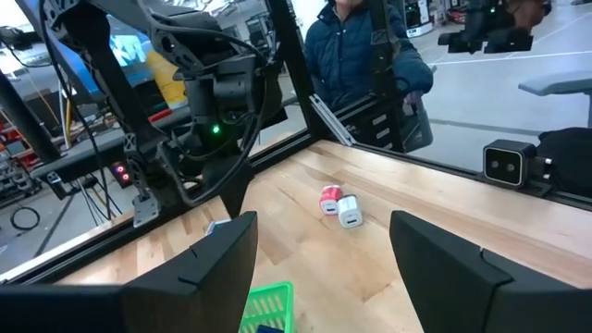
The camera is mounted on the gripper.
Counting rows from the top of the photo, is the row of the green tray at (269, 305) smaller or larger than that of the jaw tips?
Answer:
larger
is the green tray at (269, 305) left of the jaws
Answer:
yes
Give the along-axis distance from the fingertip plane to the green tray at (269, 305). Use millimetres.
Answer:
about 113 mm
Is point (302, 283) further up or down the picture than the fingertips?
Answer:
down
